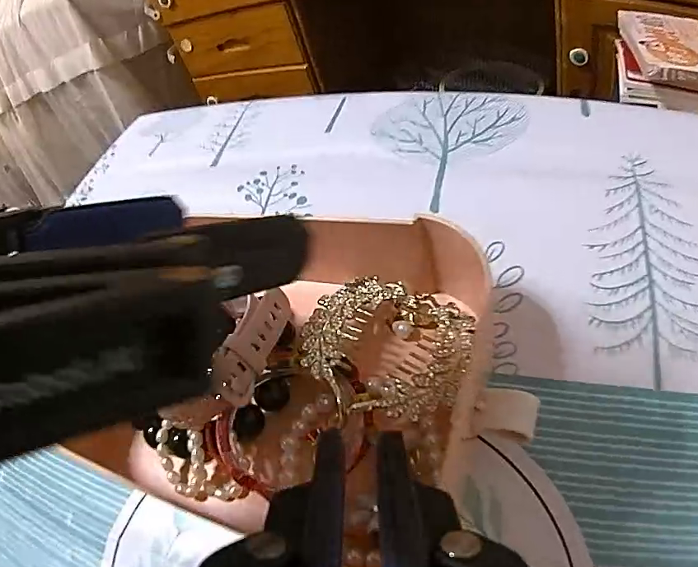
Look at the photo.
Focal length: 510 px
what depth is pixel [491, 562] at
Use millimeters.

71 millimeters

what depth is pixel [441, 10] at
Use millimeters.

960 millimeters

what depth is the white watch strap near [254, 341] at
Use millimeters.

192 millimeters

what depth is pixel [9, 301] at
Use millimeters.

61 millimeters

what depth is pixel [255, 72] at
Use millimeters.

1046 millimeters

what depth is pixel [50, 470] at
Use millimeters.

223 millimeters

